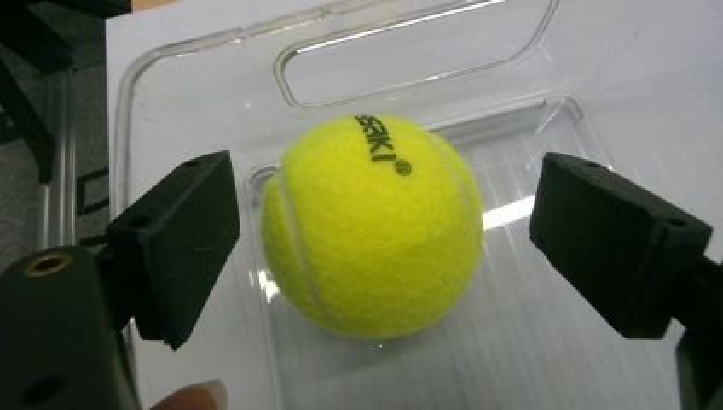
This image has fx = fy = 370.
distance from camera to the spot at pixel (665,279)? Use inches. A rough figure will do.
3 in
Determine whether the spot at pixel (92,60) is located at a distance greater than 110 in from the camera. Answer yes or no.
no
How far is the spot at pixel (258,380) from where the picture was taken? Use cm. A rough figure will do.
14 cm
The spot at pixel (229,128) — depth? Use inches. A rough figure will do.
7 in
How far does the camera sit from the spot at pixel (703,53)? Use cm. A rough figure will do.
16 cm
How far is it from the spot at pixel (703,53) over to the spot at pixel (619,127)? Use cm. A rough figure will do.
5 cm
